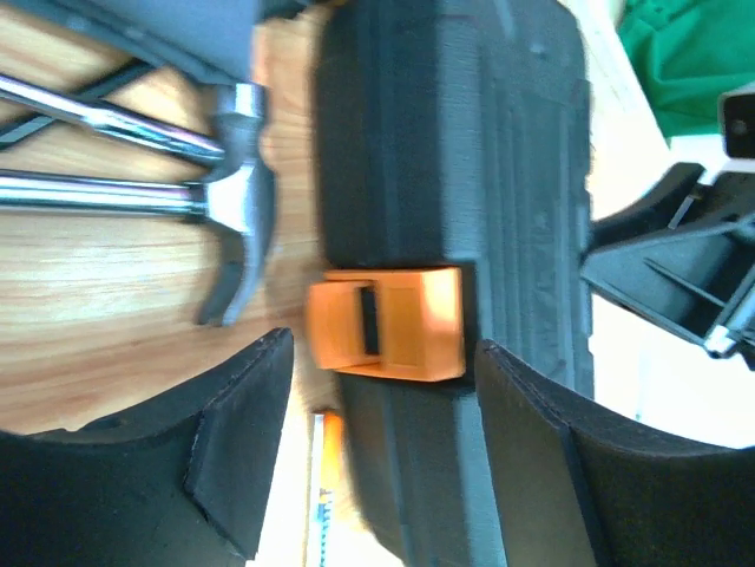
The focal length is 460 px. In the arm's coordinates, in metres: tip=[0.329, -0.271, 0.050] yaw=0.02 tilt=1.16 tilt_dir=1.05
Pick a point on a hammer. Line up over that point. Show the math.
Hammer: pixel (231, 200)
Spot straight below the gripper: (382, 345)
Error right in the picture ≈ -0.040 m
Error up in the picture ≈ 0.043 m
Picture right, in the arm's axes = (cos(yaw), sin(yaw)) = (cos(0.02), sin(0.02)) = (1.000, 0.020)
Picture up, in the arm's axes = (-sin(yaw), cos(yaw)) = (-0.020, 1.000)
Move = error right × picture right + error up × picture up = -0.040 × (1.000, 0.020) + 0.043 × (-0.020, 1.000) = (-0.041, 0.042) m
Target = tip + move = (0.329, -0.271) + (-0.041, 0.042) = (0.288, -0.229) m
Distance to move = √((-0.041)² + 0.042²) = 0.059 m
Lined up before the move (within 0.02 m)? 0.059 ≥ 0.02, so no
